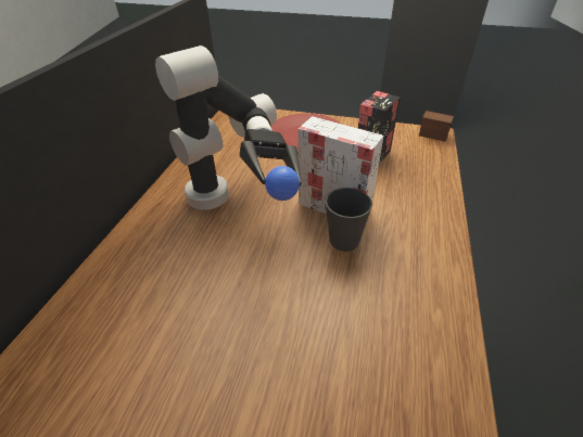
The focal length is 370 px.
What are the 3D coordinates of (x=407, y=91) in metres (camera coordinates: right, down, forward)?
(0.775, -0.847, 2.421)

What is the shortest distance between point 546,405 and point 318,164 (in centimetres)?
116.9

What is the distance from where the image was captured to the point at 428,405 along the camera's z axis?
0.54m

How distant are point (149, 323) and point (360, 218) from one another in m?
0.42

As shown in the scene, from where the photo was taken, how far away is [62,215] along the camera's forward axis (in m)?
0.70

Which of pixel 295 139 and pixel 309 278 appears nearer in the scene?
pixel 309 278

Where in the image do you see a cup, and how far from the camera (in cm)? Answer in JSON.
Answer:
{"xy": [346, 227], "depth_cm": 70.0}

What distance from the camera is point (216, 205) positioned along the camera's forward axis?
0.86m

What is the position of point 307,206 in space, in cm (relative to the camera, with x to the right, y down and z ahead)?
(3.8, -2.8, 86.1)

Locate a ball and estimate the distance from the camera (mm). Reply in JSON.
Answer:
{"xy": [282, 183], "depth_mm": 576}

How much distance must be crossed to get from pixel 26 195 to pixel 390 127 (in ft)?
2.60

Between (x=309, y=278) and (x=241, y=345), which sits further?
(x=309, y=278)

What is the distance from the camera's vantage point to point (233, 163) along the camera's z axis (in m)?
1.00

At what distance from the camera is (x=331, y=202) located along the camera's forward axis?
29.33 inches

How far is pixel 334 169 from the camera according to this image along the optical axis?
29.57 inches

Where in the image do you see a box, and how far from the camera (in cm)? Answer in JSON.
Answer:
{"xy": [336, 161], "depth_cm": 73.6}

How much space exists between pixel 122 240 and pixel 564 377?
4.887 ft

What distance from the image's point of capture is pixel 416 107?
2479mm

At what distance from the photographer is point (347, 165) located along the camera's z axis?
2.385ft
